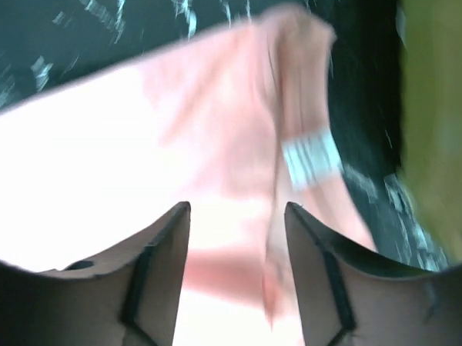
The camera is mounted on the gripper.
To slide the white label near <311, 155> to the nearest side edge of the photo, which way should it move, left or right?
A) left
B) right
B) right
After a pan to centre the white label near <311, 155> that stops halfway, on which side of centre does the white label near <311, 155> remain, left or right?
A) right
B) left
A) right
